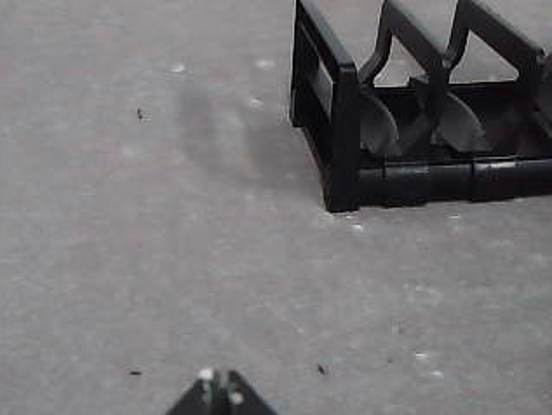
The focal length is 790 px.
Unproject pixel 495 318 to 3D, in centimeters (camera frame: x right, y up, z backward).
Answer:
(9.2, -4.7, -34.1)

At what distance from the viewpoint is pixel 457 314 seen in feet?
1.122

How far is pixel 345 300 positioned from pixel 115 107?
24.3cm

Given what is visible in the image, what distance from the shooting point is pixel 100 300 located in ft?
1.116

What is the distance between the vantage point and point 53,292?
0.344 m

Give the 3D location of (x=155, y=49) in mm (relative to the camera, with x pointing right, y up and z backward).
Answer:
(-94, 123, -617)

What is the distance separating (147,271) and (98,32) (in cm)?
34.6

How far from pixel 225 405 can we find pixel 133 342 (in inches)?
8.28

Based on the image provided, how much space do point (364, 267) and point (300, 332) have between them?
0.058 meters

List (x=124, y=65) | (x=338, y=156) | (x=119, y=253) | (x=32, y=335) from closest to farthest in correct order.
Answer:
1. (x=32, y=335)
2. (x=119, y=253)
3. (x=338, y=156)
4. (x=124, y=65)

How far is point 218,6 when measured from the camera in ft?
2.347

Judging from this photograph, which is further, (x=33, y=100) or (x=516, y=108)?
(x=33, y=100)

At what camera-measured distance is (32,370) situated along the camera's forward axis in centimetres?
30.1

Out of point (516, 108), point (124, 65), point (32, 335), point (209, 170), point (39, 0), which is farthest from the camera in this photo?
point (39, 0)

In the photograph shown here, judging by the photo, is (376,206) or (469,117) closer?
(376,206)

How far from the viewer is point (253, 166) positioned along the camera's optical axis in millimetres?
453

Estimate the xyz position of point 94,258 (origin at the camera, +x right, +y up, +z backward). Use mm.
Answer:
(-86, -24, -368)

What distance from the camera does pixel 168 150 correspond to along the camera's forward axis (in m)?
0.467

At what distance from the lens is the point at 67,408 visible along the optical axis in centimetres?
28.4

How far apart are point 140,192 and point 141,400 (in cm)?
15.7

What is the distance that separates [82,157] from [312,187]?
0.135 m

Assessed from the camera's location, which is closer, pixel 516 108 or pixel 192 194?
pixel 192 194

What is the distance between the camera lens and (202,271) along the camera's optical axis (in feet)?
1.187
